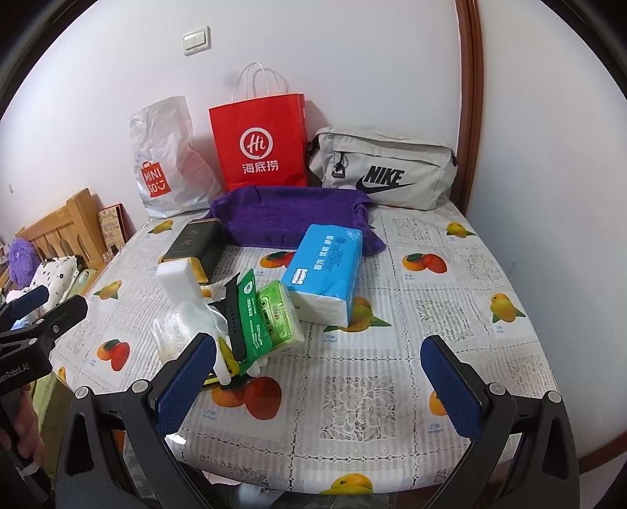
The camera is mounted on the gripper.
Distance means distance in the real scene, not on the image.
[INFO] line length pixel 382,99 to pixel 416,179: 11.0 inches
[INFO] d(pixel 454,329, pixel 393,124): 23.5 inches
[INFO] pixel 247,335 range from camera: 9.6 inches
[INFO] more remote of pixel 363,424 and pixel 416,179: Pixel 416,179
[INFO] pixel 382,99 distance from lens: 21.8 inches
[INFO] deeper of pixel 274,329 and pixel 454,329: Pixel 454,329
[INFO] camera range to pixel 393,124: 23.6 inches
